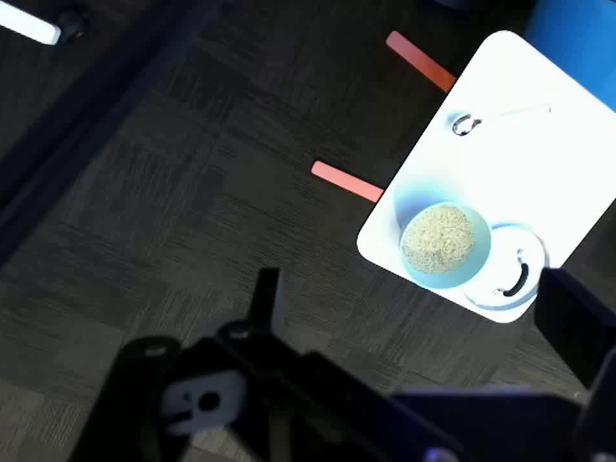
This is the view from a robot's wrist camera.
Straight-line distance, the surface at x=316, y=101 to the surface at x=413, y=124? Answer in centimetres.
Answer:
around 29.3 centimetres
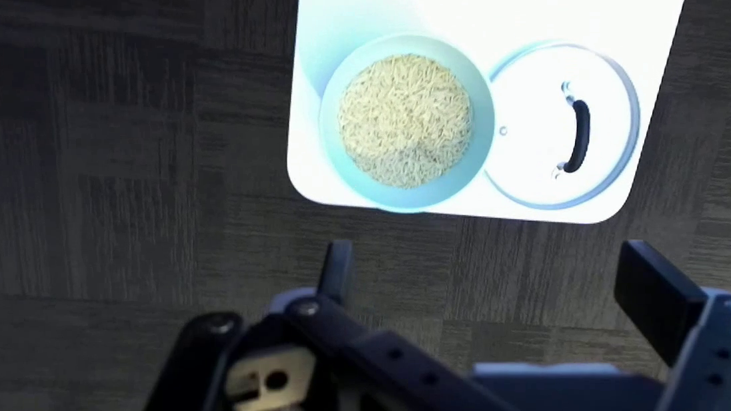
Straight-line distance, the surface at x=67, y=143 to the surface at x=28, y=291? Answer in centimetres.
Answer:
around 39.0 centimetres
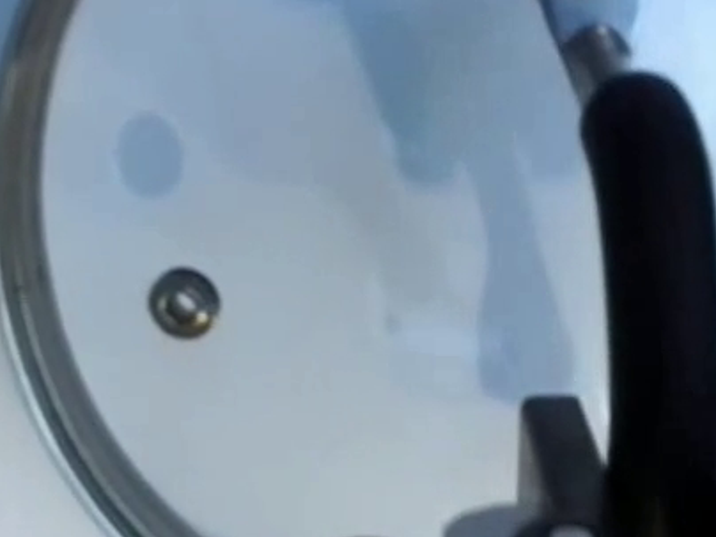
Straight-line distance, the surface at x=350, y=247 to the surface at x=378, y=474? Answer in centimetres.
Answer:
around 3.8 centimetres
